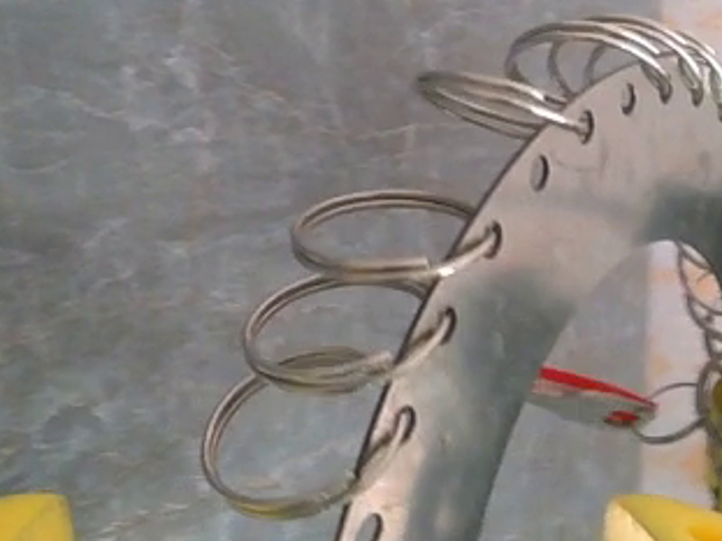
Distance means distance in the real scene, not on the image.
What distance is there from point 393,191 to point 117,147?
12.8 centimetres

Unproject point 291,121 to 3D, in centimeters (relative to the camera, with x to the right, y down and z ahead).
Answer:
(-2.4, -5.1, 30.8)

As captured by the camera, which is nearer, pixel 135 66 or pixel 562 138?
pixel 562 138

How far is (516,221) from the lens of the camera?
0.122 metres

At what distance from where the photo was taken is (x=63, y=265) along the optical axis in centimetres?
22.9

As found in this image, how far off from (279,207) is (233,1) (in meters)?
0.069

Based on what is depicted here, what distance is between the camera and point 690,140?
0.478ft

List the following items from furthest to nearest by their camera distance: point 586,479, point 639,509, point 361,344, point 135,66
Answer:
point 586,479
point 361,344
point 135,66
point 639,509

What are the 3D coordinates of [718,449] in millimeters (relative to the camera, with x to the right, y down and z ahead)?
(78, 39, 205)

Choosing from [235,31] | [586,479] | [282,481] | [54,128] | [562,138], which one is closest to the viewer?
[562,138]

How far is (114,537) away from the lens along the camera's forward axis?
24.7 cm

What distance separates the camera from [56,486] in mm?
229

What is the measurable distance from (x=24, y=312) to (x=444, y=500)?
133mm

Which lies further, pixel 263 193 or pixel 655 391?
pixel 655 391

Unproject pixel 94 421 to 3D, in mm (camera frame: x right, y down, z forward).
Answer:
(-70, 39, 239)

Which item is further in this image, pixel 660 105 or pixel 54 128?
pixel 54 128

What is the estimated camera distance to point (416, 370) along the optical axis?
11.6 cm

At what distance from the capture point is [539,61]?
0.493 metres

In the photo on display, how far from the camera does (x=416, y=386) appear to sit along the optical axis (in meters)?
0.117

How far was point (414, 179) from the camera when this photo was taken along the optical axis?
1.246 feet

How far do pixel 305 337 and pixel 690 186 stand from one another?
18.6 cm

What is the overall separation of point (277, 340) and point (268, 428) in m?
0.029

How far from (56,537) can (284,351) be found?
0.216 metres
